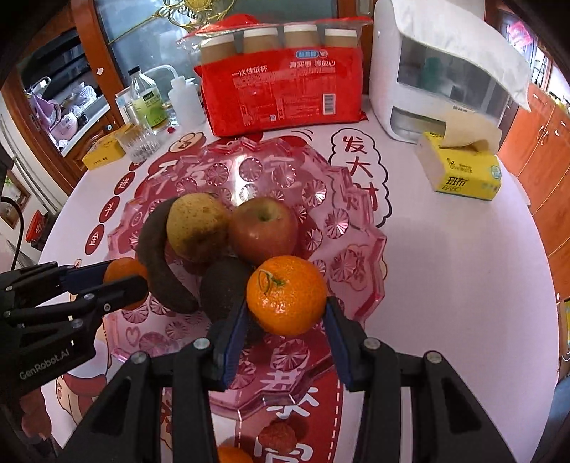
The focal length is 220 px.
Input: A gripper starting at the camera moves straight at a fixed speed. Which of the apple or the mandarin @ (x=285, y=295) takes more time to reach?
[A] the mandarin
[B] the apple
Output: [B]
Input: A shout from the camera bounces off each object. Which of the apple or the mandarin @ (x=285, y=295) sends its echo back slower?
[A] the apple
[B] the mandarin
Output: [A]
